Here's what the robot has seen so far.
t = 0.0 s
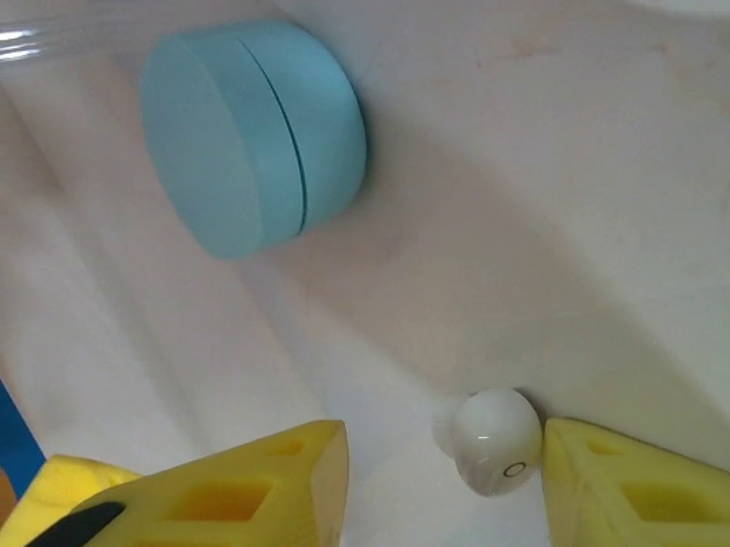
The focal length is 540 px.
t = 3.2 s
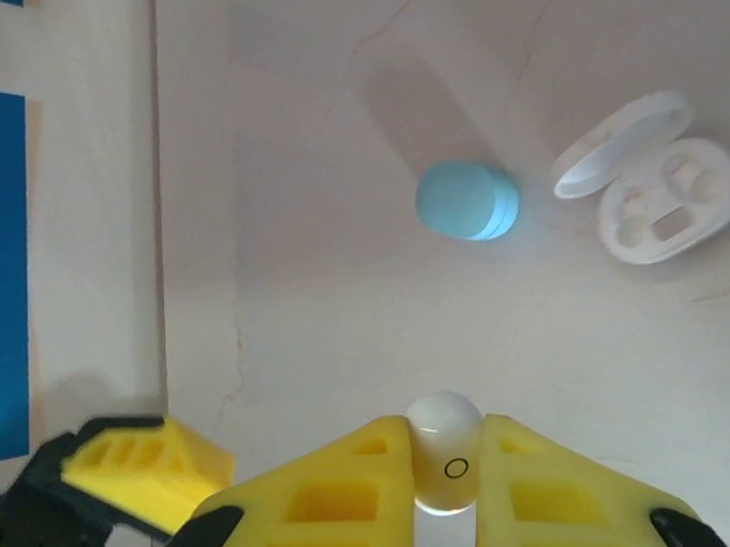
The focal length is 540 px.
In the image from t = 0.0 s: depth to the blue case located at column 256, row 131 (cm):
8.0
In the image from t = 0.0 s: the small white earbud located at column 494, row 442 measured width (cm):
1.8
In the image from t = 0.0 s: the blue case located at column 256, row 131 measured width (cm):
3.6
